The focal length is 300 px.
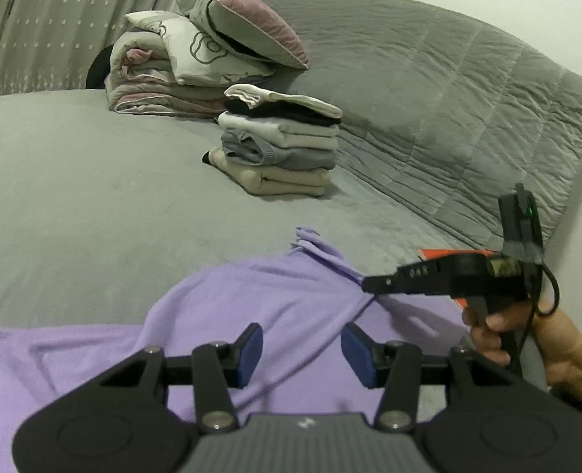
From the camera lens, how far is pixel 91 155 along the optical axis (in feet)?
1.435

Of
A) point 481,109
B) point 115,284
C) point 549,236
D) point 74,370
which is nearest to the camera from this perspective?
point 74,370

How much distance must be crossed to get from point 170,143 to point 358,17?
2.631ft

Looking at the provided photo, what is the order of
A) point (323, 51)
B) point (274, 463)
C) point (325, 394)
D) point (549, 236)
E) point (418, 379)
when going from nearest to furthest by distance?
point (274, 463) < point (418, 379) < point (325, 394) < point (549, 236) < point (323, 51)

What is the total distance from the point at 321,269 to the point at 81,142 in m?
0.539

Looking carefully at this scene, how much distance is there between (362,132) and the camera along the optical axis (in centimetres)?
79.4

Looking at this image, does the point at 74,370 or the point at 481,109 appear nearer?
the point at 74,370

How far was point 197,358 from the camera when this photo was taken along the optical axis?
0.090 meters

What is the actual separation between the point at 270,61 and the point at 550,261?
1125 mm

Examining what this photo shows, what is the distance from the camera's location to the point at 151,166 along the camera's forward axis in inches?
18.53

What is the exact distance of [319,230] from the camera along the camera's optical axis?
0.456 meters

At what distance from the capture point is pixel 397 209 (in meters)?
0.669

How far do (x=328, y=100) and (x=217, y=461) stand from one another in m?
0.935

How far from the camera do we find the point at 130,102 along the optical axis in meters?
0.806

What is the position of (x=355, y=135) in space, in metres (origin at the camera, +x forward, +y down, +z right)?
(0.813, -0.294, 0.183)

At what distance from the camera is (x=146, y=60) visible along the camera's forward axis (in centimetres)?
78.3

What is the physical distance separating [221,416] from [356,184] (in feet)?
2.352

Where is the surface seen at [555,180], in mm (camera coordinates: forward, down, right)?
(477, -147, 606)

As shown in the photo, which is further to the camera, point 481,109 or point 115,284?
point 481,109

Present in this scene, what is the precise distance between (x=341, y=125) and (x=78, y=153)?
695mm

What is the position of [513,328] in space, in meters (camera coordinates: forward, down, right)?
(0.186, 0.072, 0.182)

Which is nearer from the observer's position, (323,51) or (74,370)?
(74,370)

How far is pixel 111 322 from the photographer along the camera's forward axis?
18.9 centimetres
